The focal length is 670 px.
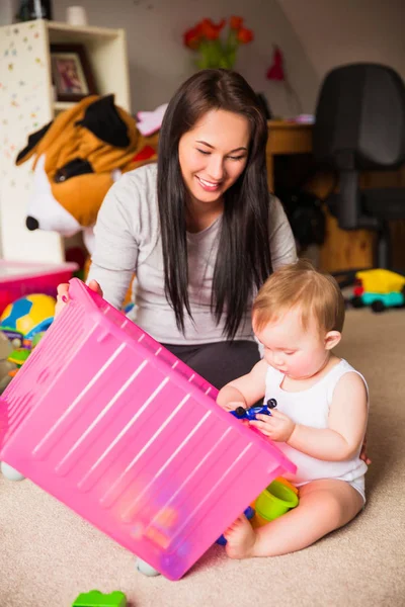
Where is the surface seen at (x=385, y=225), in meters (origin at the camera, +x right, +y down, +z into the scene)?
(0.73, -0.32, 2.70)

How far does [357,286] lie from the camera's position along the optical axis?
8.68 ft

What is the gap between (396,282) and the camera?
254 centimetres

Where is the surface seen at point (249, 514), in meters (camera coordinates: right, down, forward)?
(0.07, 0.31, 1.00)

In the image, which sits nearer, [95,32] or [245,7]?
[95,32]

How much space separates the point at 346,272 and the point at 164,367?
6.90 feet

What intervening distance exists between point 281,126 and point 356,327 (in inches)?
38.3

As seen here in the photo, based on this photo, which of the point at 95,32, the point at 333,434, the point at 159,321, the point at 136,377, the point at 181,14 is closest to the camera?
the point at 136,377

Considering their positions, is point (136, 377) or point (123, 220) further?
point (123, 220)

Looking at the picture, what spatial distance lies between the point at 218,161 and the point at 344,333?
1.19m

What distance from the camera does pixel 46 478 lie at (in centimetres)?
79

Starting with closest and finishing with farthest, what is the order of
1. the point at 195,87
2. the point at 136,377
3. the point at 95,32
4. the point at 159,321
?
1. the point at 136,377
2. the point at 195,87
3. the point at 159,321
4. the point at 95,32

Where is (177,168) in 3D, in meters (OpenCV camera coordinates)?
(-0.04, -0.24, 1.20)

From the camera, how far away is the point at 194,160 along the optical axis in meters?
1.16

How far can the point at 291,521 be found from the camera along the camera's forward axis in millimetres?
943

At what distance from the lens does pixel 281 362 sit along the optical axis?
1.00 metres

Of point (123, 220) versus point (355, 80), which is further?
point (355, 80)

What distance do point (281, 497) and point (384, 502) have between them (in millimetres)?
179

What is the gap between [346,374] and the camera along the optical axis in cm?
101

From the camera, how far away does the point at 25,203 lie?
2297mm

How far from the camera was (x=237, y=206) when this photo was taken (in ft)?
4.15

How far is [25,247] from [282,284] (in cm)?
157

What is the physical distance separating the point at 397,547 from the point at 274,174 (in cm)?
252
